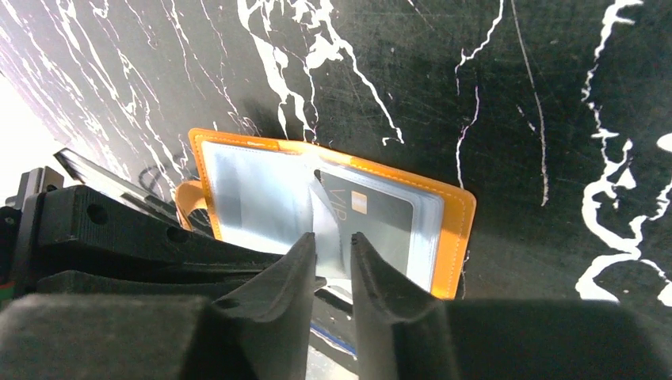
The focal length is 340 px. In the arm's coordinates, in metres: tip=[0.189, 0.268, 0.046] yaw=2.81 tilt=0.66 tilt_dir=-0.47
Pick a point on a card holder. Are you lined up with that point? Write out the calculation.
Card holder: at (456, 229)
Spot straight below the gripper: (365, 201)
Offset right in the image ~ 0.042 m
Offset up in the image ~ 0.006 m (measured in the arm's xy plane; from this camera angle, the point appears below the landing spot)
Image right, in the arm's axes = (cos(yaw), sin(yaw)) = (cos(2.81), sin(2.81)) = (-0.946, 0.326)
Image up, in the arm's axes = (-sin(yaw), cos(yaw)) = (-0.326, -0.946)
Move = offset right * image right + offset up * image up = 0.042 * (-0.946, 0.326) + 0.006 * (-0.326, -0.946) = (-0.042, 0.008) m
Goal = tip + move = (0.189, 0.268) + (-0.042, 0.008) = (0.147, 0.276) m
Distance to move = sqrt((-0.042)**2 + 0.008**2) = 0.043 m
Lined up (within 0.02 m)? 0.043 >= 0.02, so no
